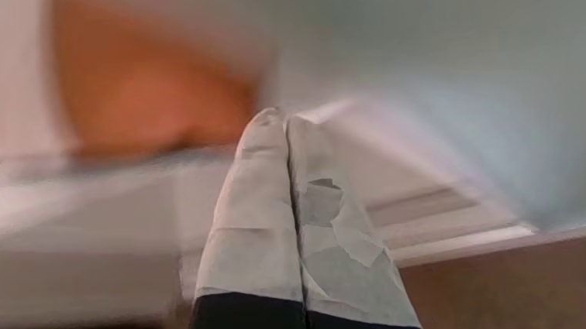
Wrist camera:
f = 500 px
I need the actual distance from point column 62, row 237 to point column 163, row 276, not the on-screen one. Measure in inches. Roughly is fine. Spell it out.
Ten inches
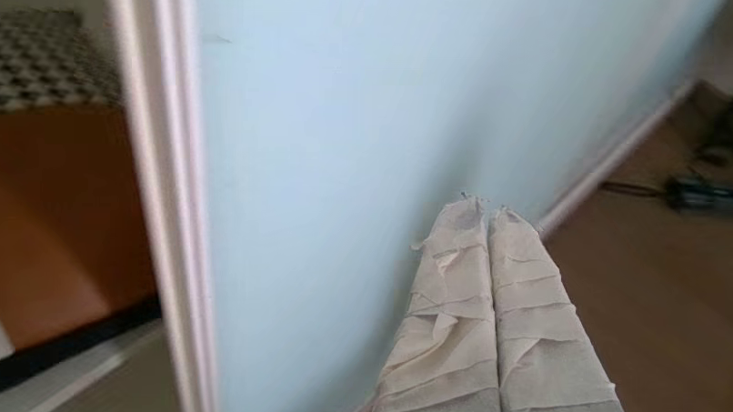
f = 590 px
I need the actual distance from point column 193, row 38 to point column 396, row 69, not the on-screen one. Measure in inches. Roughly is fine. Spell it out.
Seven inches
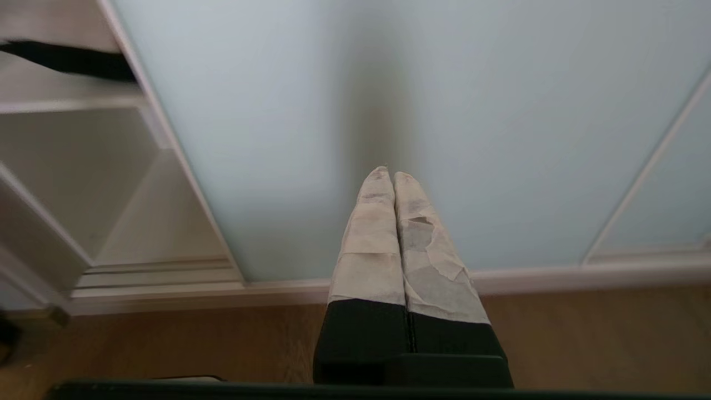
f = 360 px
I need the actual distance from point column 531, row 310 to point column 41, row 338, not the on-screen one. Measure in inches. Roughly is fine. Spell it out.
Forty-eight inches
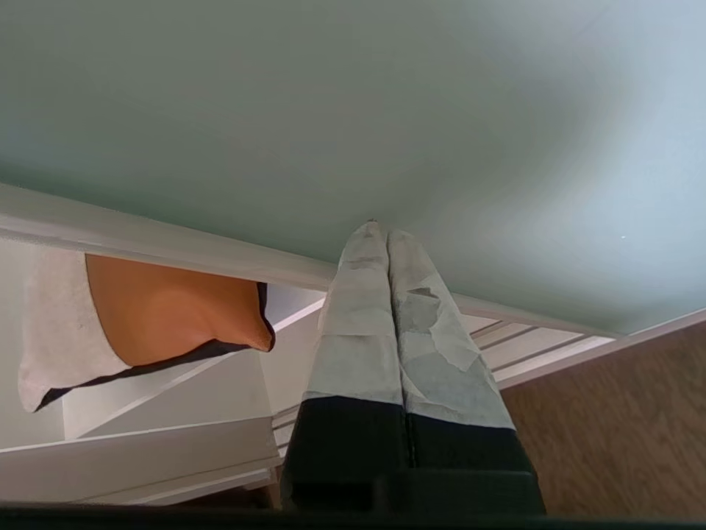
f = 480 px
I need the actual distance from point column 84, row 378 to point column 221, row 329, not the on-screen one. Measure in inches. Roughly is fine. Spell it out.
Nine inches
